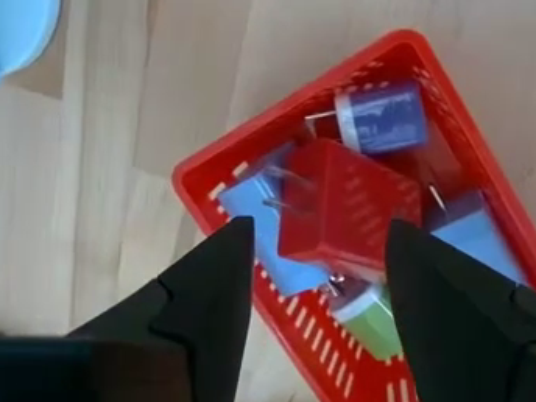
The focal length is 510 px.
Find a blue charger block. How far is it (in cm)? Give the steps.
Pixel: (295, 276)
Edges: (254, 171), (290, 295)
Size in the image = sqrt((290 - 254)^2 + (295 - 171)^2) = 129 px
Physical size: about 5.7 cm
Depth = focal length * physical size / size in the image = 510 * 5.7 / 129 = 22.5 cm
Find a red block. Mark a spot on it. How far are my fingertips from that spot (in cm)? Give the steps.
Where the fingertips would meet: pixel (317, 240), depth: about 11.0 cm
Red block: pixel (345, 198), depth: about 19.6 cm
Forward = object depth - fingertip depth = 19.6 - 11.0 = 8.6 cm
Right of the fingertips: about 1.9 cm
Down from the fingertips: about -0.1 cm
Straight-line distance = sqrt(forward^2 + right^2 + down^2) = sqrt(8.6^2 + 1.9^2 + (-0.1)^2) = 8.8 cm
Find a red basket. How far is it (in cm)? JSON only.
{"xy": [365, 388], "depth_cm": 24.3}
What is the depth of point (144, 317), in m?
0.063
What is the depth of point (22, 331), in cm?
33.8
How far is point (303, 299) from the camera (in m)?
0.237
